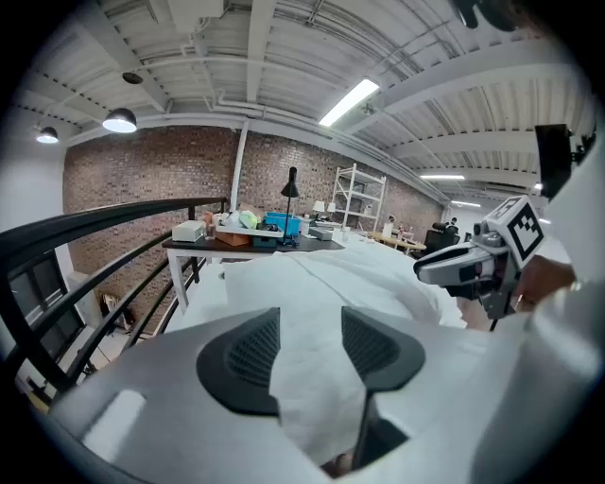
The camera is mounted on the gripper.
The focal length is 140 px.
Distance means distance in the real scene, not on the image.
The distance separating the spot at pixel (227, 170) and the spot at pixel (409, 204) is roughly 5.55 meters.
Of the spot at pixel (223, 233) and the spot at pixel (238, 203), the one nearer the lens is the spot at pixel (223, 233).
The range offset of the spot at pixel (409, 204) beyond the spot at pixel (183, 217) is 2.02 meters.
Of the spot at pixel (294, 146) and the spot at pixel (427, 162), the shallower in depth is the spot at pixel (294, 146).
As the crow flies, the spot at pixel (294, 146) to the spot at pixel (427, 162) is 3.84 meters.
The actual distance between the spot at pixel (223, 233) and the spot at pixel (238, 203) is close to 2.15 meters.
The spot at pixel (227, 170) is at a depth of 2.42 meters.
